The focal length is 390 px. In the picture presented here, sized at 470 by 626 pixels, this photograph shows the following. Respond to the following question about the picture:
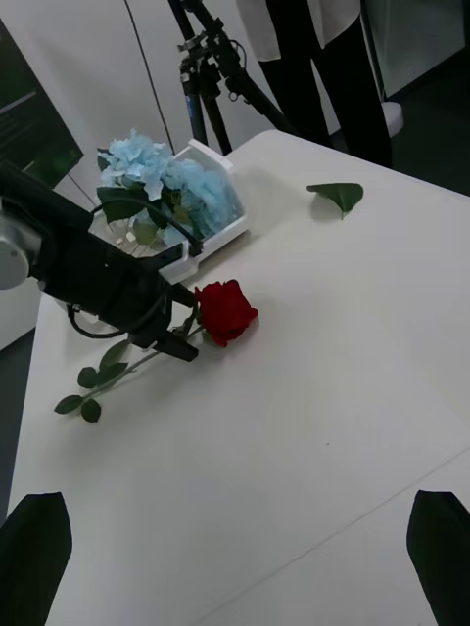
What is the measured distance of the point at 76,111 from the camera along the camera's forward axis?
200.5 cm

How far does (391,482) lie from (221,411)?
0.640ft

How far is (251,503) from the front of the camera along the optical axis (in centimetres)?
35.3

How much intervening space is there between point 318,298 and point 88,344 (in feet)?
1.396

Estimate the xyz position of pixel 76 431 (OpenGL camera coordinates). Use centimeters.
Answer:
(-21.7, -16.7, -54.4)

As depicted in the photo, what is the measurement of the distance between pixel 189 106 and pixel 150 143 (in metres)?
0.517

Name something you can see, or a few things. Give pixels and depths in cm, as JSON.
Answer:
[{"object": "blue flowers", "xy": [162, 181], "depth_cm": 65.0}, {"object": "bloom", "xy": [225, 311], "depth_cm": 49.5}]

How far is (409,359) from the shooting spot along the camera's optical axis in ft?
1.223

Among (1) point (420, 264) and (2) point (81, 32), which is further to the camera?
(2) point (81, 32)

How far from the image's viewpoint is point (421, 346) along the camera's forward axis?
375mm

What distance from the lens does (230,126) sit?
2270 millimetres

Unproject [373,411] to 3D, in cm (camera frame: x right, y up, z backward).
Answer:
(13.3, -9.0, -35.6)

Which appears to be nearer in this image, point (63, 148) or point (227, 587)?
point (227, 587)

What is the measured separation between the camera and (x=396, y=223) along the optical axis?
512 mm

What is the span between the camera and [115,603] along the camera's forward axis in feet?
1.153

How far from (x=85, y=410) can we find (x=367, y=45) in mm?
2512

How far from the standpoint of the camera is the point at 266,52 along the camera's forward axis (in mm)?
1313

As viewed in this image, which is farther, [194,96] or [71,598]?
[194,96]
